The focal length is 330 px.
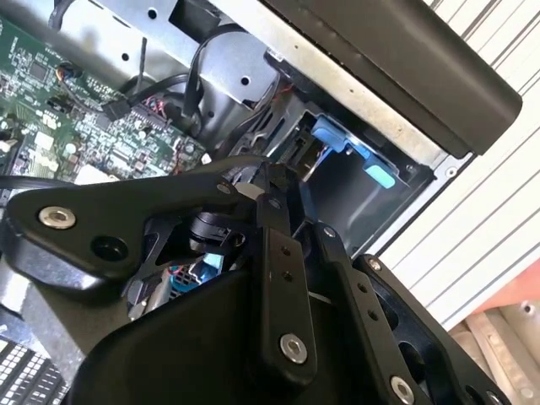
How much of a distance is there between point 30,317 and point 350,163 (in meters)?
0.221

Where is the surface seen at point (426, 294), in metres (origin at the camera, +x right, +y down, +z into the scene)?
(0.191, 0.112, 0.402)

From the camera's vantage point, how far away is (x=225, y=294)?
0.256 feet

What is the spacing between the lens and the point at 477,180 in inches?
13.35

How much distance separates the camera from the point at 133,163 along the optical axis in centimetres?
30.1

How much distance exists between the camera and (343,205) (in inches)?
8.93

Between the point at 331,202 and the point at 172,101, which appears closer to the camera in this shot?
the point at 331,202

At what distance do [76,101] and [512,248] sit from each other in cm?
47.0

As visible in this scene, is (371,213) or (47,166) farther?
(47,166)

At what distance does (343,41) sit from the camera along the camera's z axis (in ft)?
0.421

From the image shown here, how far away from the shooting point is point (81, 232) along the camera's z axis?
2.68 inches

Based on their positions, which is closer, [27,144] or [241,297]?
[241,297]

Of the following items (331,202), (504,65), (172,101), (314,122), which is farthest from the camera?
(504,65)

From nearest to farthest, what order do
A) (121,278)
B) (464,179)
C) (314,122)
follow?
(121,278) → (314,122) → (464,179)

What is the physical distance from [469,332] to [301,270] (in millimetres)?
739

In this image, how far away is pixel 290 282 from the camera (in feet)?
0.266

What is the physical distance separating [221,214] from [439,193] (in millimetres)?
110

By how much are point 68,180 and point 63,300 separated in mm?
284

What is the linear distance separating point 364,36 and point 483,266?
0.363 meters

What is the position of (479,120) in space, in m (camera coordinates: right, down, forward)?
(0.091, -0.035, 0.142)

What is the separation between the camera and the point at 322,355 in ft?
0.242

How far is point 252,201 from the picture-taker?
116 mm

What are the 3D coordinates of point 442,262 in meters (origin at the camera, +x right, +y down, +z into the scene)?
(0.200, 0.070, 0.381)
